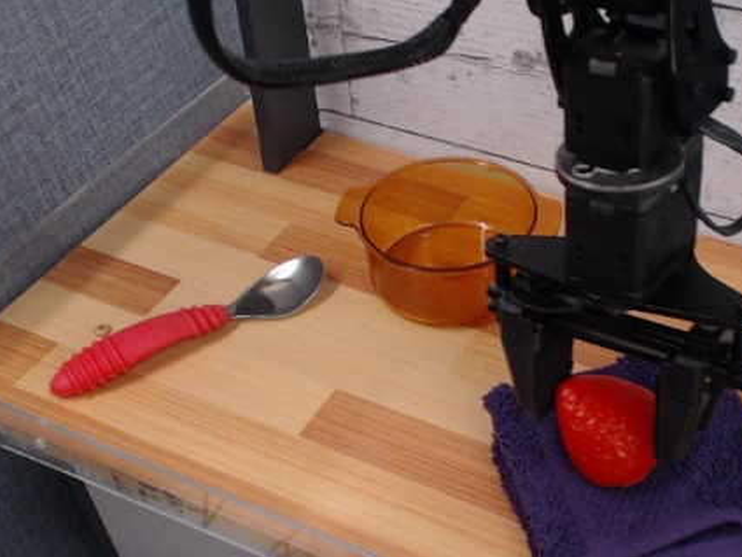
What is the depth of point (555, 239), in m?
0.38
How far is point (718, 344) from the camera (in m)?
0.35
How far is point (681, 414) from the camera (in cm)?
35.9
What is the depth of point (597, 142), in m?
0.32
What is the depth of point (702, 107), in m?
0.32
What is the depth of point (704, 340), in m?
0.35
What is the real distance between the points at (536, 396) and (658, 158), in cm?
10.9
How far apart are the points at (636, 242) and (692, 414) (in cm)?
6.3
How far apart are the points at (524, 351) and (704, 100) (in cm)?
11.1
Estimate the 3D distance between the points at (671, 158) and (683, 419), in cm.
8.9
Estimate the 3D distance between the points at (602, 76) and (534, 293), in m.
0.09
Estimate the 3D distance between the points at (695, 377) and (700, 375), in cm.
0.2
